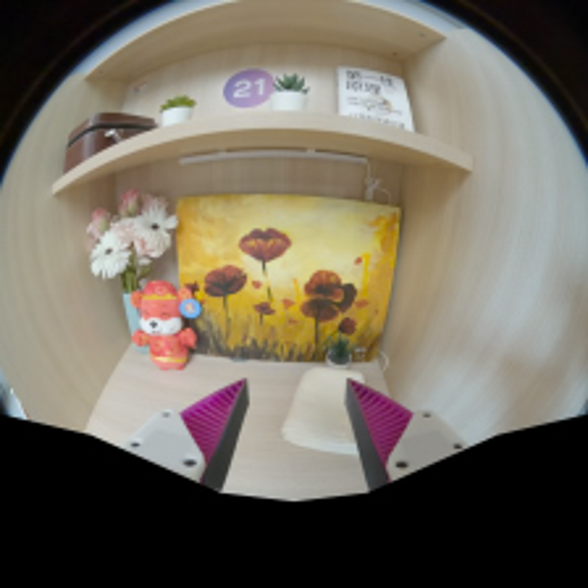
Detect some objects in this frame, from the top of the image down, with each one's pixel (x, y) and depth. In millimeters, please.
1. flower bouquet: [124, 245]; 368 mm
2. yellow poppy painting: [274, 276]; 486 mm
3. red plush toy: [161, 308]; 444 mm
4. light blue vase: [132, 316]; 461 mm
5. small potted succulent: [339, 353]; 511 mm
6. cream plastic object: [316, 418]; 382 mm
7. cream plastic object: [426, 439]; 69 mm
8. cream plastic object: [166, 442]; 69 mm

